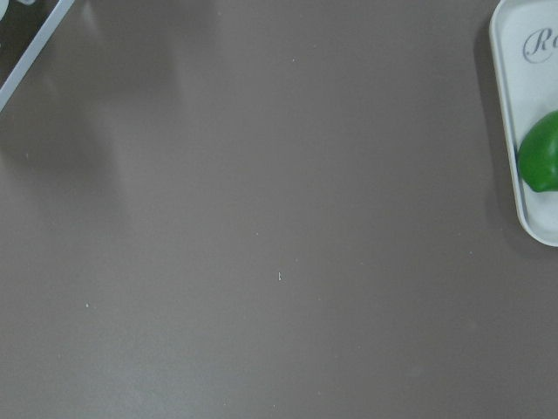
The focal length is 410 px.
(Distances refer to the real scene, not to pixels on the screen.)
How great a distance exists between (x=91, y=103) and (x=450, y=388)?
16.66 inches

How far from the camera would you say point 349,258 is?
0.37 meters

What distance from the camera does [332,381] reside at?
378mm

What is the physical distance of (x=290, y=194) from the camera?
14.57 inches

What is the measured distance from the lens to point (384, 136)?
36.1cm

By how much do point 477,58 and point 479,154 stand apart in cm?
8.4

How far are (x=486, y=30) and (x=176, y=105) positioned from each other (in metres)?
0.28

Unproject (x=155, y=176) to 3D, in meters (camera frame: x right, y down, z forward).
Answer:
(-0.115, -0.033, 0.378)

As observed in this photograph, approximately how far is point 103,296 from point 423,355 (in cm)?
30.5

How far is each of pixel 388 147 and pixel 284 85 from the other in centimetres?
10.8

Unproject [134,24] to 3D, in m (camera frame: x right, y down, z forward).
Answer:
(-0.132, -0.171, 0.370)

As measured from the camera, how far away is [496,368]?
1.205 feet

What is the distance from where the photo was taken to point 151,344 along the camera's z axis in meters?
0.39

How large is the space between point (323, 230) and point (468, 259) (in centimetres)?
13.2

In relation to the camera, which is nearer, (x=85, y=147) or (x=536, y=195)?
(x=536, y=195)

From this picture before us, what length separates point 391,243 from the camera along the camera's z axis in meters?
0.37

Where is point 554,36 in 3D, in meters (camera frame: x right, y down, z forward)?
(0.235, -0.150, 0.344)

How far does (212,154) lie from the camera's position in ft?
1.22

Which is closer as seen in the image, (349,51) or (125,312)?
(349,51)

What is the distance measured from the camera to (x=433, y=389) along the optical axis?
372 millimetres
